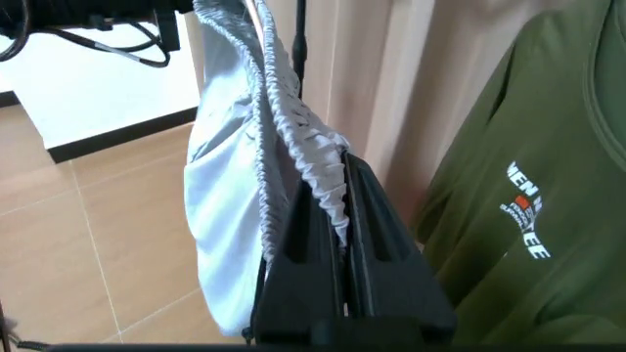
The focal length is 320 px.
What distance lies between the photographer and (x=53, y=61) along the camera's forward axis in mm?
1510

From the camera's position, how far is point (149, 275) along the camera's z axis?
3.821ft

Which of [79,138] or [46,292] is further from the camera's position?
[79,138]

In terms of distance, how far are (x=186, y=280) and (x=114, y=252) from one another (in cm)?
34.0

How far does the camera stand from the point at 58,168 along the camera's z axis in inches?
63.11

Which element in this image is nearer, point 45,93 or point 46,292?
point 46,292

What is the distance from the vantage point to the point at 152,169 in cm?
160.2

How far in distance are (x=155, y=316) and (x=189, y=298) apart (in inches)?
4.60

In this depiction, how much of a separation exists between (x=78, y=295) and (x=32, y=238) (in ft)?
1.340

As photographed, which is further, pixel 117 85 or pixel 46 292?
pixel 117 85

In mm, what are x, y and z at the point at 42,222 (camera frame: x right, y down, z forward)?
(-1157, 196, 1348)

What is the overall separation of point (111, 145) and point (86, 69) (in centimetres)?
40.1

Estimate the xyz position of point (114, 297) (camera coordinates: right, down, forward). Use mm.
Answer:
(-689, 423, 1101)

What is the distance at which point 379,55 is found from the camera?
671 millimetres

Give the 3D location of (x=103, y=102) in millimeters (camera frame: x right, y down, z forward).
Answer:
(-1139, -409, 1718)

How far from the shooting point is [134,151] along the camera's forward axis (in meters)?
1.710

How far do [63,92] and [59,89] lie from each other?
20 millimetres

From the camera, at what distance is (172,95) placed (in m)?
1.895

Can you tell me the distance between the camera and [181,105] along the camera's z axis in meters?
1.954

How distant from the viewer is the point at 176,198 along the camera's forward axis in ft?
4.768

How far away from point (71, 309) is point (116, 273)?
166 mm
